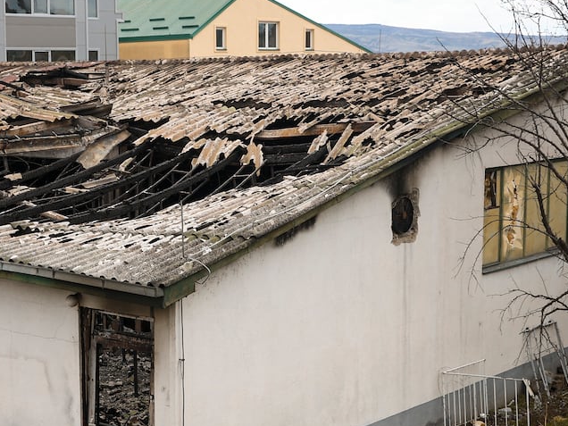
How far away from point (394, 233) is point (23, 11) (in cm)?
2938

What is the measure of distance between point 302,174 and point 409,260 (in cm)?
188

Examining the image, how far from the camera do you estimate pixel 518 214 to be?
15.6 meters

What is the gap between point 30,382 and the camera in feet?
35.2

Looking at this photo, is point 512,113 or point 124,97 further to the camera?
point 124,97

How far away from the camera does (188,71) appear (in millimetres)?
19149

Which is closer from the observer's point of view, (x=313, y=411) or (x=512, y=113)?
(x=313, y=411)

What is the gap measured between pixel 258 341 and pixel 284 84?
6701 mm

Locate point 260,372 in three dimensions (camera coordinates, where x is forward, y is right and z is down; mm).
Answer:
(11078, -260, 1697)

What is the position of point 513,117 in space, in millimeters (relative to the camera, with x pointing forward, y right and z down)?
(14845, 3086, -1310)

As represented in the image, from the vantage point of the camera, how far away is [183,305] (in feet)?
32.8

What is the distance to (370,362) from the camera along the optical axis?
12.8 m

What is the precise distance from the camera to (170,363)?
32.7ft

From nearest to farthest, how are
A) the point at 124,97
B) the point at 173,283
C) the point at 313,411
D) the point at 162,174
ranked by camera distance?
the point at 173,283 → the point at 313,411 → the point at 162,174 → the point at 124,97

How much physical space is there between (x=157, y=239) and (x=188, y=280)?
107 cm

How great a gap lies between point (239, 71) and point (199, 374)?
9301 millimetres

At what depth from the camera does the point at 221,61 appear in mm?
19543

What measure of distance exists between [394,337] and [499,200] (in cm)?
306

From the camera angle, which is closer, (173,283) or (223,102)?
(173,283)

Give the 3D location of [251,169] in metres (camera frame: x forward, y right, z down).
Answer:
(13.54, -0.43, -0.57)

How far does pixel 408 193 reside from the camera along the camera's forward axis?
43.4ft

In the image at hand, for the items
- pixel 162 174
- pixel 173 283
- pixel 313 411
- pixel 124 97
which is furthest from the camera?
pixel 124 97

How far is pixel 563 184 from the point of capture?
16459 millimetres
